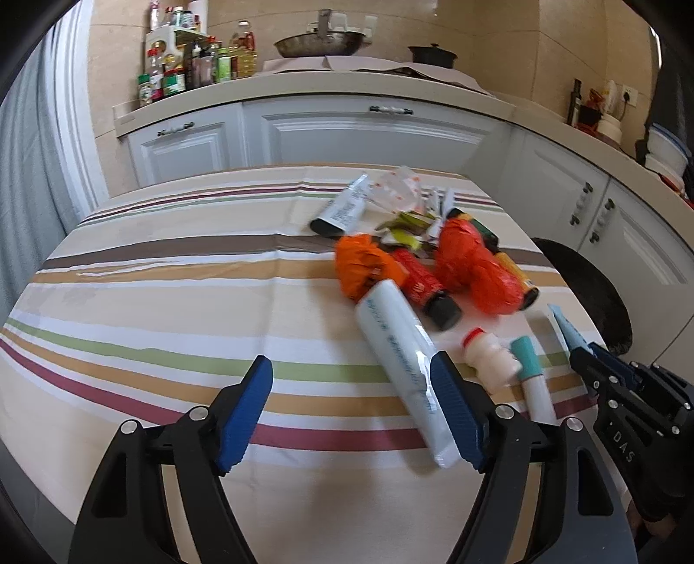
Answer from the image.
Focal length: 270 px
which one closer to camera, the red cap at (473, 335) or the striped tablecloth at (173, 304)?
the red cap

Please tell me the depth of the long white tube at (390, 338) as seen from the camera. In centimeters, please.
~13.9 centimeters

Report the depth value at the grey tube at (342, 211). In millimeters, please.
~244 millimeters

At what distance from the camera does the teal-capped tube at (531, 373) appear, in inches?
~5.4 inches

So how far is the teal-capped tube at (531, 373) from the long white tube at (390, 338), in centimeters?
~9.9 centimeters

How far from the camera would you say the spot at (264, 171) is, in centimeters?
~39.1 centimeters

